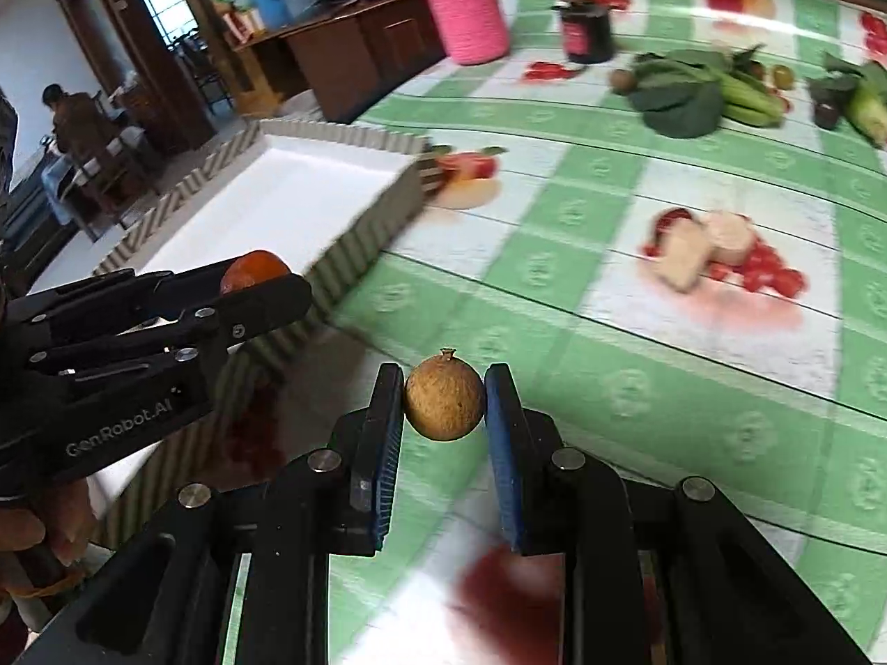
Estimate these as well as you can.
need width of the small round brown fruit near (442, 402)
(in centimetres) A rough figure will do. I'd put it at 2 cm.
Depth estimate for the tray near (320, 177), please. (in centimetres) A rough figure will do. Roughly 35 cm.
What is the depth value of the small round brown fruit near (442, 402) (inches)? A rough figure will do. It's about 4 in away.
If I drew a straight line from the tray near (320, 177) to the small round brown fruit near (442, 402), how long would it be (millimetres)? ~288 mm
